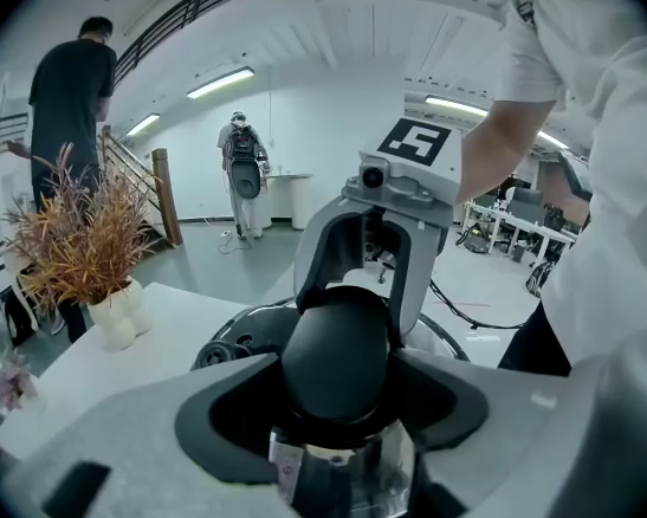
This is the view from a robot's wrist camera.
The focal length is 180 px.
The spot at pixel (427, 177) is at a depth of 0.12 m.
Relative to the spot at pixel (348, 189), the spot at pixel (231, 144) is further back by 1.41 m.
The z-distance from the camera to the spot at pixel (182, 358) is 0.17 m.
From where the picture was taken, the spot at pixel (466, 266) is about 2.02 m away.
